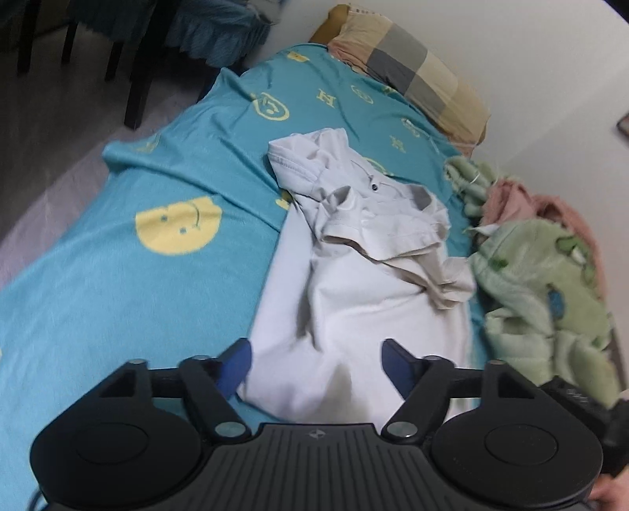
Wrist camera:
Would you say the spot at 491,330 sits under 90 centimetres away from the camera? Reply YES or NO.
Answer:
YES
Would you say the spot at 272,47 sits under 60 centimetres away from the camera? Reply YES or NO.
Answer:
NO
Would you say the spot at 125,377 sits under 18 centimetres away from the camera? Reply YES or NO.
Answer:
YES
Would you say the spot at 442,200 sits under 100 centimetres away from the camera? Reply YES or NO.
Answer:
YES
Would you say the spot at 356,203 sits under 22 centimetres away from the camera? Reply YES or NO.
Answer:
NO
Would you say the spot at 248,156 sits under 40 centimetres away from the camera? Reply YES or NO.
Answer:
YES
